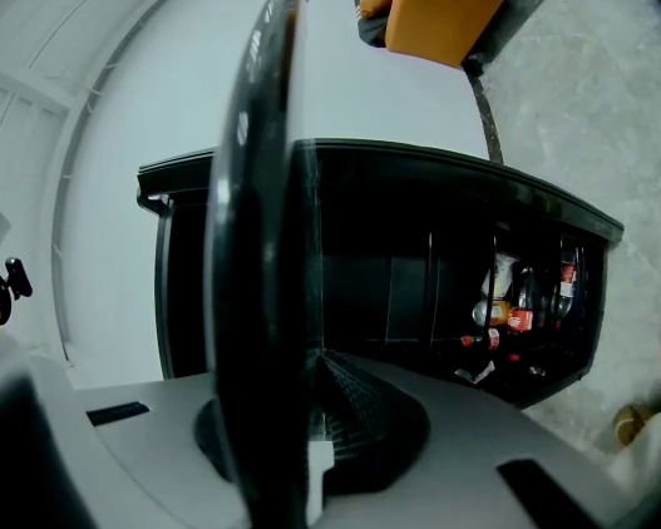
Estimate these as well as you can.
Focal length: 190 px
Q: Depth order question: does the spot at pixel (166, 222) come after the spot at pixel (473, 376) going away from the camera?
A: no
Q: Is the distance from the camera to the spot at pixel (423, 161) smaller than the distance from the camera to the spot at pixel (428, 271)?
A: yes
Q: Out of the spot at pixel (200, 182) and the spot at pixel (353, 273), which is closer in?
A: the spot at pixel (200, 182)
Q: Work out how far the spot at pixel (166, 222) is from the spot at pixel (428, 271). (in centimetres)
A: 61.1 centimeters
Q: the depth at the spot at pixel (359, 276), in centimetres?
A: 52.3 centimeters
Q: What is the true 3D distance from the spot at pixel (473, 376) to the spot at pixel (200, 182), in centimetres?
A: 59.6 centimeters
